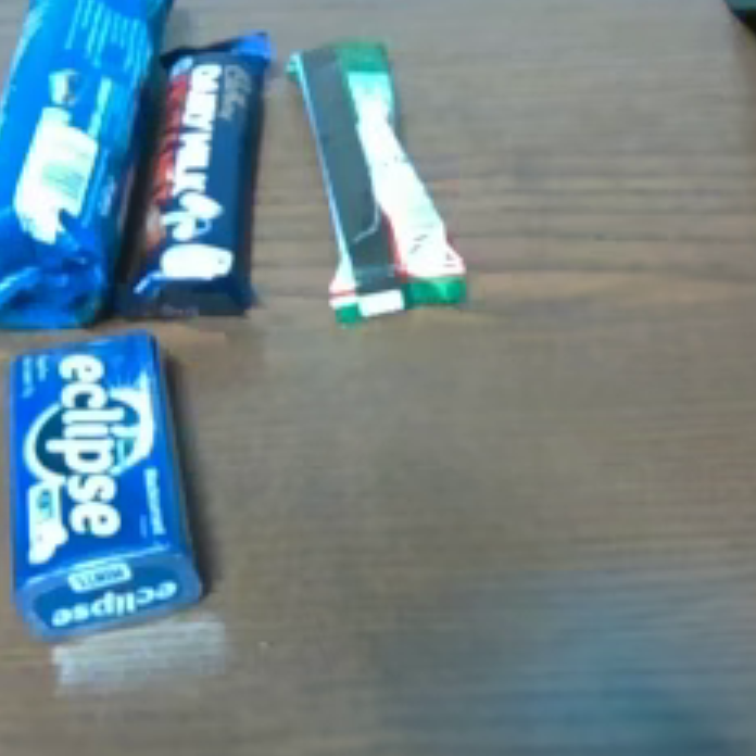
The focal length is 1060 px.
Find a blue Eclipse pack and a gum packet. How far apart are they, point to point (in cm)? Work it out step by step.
Blue Eclipse pack: pixel (105, 562), depth ~ 23.4 cm
Gum packet: pixel (395, 259), depth ~ 30.5 cm
Offset in the image plane ~ 10.6 cm
Depth offset = 30.5 - 23.4 = 7.1 cm
Distance = sqrt(offset in the image plane**2 + depth offset**2) = sqrt(10.6**2 + 7.1**2) = 12.8 cm
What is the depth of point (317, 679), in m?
0.238
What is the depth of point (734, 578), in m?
0.249
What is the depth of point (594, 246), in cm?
32.4
